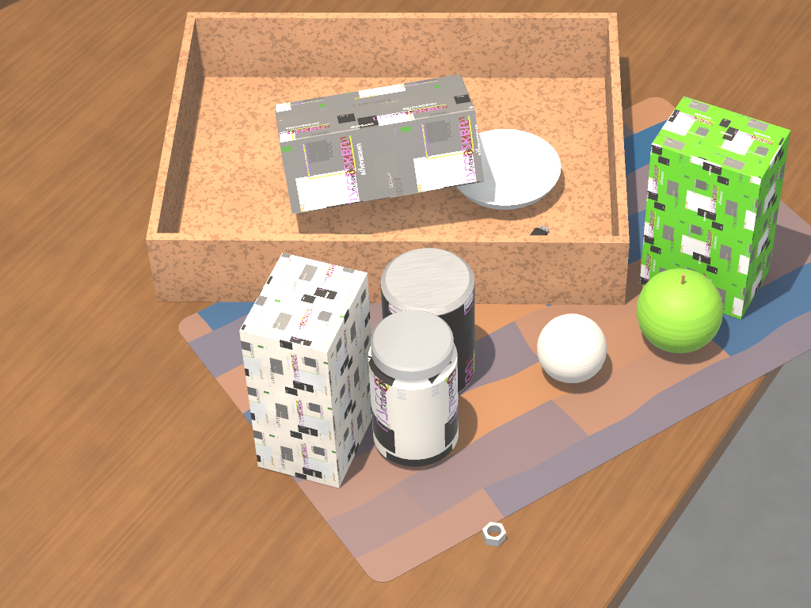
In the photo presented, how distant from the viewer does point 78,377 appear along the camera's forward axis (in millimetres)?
1614

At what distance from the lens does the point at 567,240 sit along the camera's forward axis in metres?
1.599

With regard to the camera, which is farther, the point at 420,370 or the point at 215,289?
the point at 215,289

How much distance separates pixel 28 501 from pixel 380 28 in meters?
0.571

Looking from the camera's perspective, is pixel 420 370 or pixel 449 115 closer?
pixel 420 370

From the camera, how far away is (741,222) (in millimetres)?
1557

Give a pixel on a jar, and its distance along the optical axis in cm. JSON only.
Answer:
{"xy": [413, 388], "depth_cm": 146.2}

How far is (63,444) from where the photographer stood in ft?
5.134

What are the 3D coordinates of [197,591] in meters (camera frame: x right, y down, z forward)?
(-0.157, 0.217, 1.464)

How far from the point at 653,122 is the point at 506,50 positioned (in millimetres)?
154

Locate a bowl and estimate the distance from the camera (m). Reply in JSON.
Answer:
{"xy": [513, 169], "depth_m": 1.758}

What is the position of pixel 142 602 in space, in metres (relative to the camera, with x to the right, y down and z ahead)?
(-0.198, 0.224, 1.459)

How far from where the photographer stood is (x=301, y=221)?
1.726m

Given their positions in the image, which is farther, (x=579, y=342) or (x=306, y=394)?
(x=579, y=342)

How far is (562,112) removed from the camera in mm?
1815

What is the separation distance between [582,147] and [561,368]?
11.73 inches

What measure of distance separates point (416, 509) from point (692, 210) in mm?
332

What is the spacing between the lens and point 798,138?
1.786 m

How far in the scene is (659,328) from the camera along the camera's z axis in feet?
5.164
